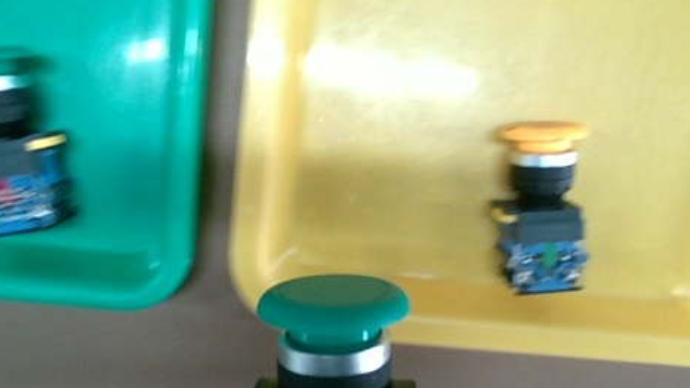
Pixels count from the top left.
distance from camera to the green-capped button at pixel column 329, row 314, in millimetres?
138 millimetres
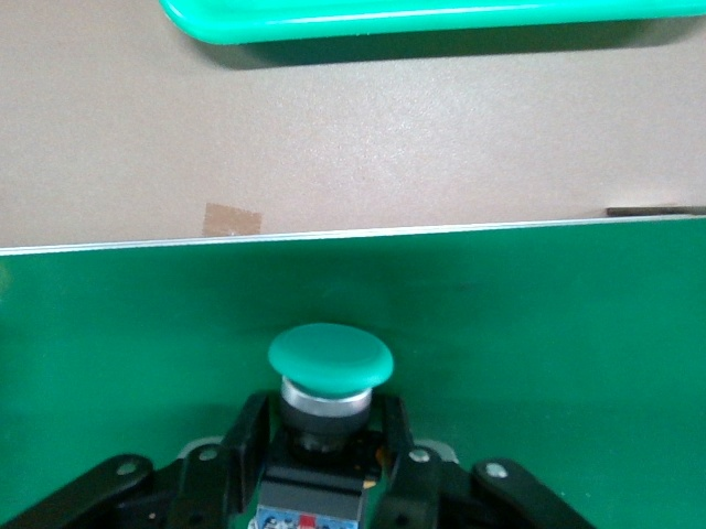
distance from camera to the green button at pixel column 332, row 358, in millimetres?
136 millimetres
